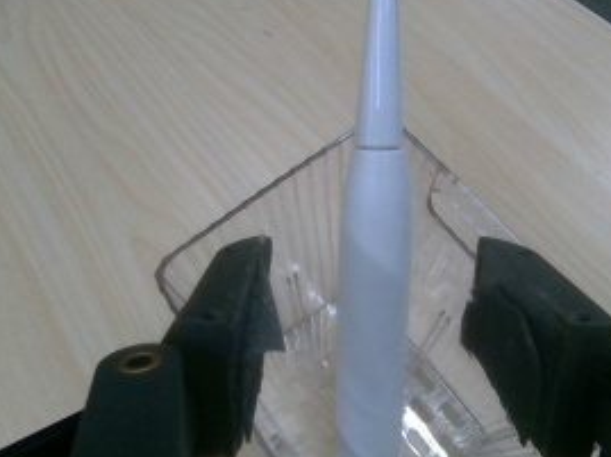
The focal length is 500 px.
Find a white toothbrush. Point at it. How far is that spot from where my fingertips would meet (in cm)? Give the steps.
Where the fingertips would meet: at (365, 269), depth ≈ 11.2 cm
White toothbrush: at (375, 223), depth ≈ 14.6 cm
Ahead = object depth - fingertip depth = 14.6 - 11.2 = 3.4 cm
Right of the fingertips ≈ 0.6 cm
Down from the fingertips ≈ -1.1 cm
Total distance = √(ahead² + right² + down²) = √(3.4² + 0.6² + (-1.1)²) = 3.6 cm
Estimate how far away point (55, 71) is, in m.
0.334
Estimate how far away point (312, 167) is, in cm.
15.9
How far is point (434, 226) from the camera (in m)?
0.169
